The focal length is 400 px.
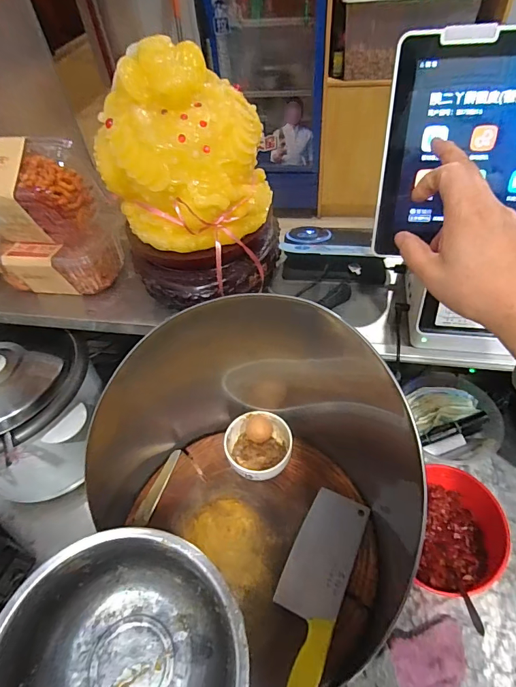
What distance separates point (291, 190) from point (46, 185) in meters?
2.118

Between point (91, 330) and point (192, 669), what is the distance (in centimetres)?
52.6

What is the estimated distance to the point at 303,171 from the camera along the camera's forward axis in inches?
92.40

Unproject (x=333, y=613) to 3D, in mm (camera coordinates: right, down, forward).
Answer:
(95, 341, 506)

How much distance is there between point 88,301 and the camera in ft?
2.104

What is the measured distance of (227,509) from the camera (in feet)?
2.025

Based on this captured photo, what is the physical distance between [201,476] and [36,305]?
0.395 meters

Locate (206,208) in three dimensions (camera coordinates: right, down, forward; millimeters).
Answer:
(-56, -148, 438)

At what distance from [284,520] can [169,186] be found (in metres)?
0.486

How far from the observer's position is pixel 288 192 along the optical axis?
2.451 meters

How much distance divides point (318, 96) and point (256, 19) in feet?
1.491

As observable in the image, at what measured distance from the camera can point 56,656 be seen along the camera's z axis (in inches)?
14.72

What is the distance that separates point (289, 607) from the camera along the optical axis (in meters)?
0.511

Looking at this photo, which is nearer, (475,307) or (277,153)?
(475,307)

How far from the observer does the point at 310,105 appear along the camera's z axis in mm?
2160

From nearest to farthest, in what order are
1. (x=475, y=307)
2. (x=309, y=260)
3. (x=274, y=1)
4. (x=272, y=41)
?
(x=475, y=307) → (x=309, y=260) → (x=274, y=1) → (x=272, y=41)

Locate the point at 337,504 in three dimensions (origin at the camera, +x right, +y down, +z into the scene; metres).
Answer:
(0.120, 0.242, 0.602)

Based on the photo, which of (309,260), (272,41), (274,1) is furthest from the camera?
(272,41)

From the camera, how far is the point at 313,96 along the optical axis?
82.23 inches

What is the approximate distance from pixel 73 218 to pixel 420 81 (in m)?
0.451

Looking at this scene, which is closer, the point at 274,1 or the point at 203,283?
the point at 203,283

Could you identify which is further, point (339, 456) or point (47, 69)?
point (47, 69)

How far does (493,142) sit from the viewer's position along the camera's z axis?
0.357 meters
